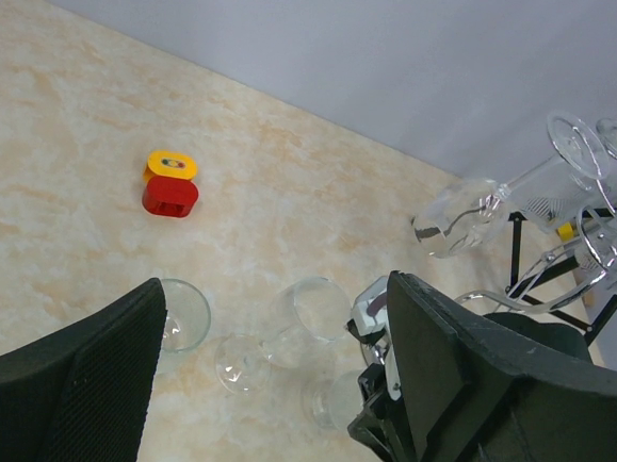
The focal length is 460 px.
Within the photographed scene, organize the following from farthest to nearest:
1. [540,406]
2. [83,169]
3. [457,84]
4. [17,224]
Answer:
[457,84]
[83,169]
[17,224]
[540,406]

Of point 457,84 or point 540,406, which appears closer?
point 540,406

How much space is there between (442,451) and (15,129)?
1.937 feet

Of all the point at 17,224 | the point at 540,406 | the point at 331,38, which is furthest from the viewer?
the point at 331,38

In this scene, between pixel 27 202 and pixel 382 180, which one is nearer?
pixel 27 202

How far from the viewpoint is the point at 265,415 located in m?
0.50

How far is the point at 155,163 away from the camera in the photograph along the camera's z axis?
21.97 inches

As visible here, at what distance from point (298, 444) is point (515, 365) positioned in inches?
18.82

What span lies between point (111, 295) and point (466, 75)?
2.054 feet

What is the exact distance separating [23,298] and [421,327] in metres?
0.45

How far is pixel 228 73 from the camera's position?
2.466ft

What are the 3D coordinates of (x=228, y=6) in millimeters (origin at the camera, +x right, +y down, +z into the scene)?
(-117, -327, 659)

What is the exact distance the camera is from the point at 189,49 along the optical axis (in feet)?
2.35

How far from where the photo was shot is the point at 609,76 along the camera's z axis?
2.466 ft

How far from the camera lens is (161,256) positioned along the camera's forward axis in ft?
1.75

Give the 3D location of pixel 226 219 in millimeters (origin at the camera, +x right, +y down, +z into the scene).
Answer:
(-110, -15, 608)

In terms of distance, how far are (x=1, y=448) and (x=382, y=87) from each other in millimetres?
779

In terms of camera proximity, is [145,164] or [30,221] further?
[145,164]

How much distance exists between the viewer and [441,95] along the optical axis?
2.570ft

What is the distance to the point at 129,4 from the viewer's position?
654 mm

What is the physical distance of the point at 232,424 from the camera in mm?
479

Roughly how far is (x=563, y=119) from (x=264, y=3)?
0.44 metres

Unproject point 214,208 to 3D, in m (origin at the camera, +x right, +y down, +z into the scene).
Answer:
(-0.125, -0.031, 0.608)
